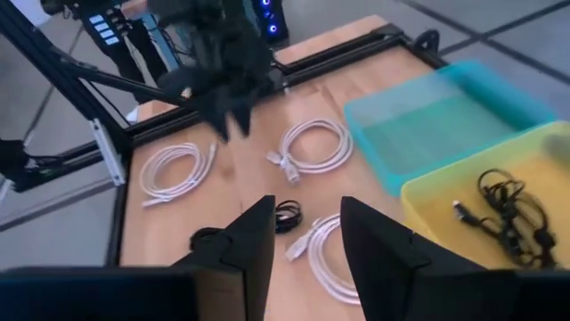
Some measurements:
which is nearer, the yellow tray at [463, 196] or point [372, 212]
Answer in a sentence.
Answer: Between the yellow tray at [463, 196] and point [372, 212], the one more in the foreground is point [372, 212].
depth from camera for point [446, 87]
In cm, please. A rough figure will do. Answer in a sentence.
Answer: In this image, the depth of point [446, 87] is roughly 55 cm.
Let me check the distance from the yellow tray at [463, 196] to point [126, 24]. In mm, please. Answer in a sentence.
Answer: The distance of the yellow tray at [463, 196] from point [126, 24] is about 1962 mm.
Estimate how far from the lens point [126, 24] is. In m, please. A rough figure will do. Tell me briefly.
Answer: In camera coordinates, point [126, 24] has a depth of 1.72 m.
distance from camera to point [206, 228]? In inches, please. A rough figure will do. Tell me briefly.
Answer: The camera is separated from point [206, 228] by 19 in.
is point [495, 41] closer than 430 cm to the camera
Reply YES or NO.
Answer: YES
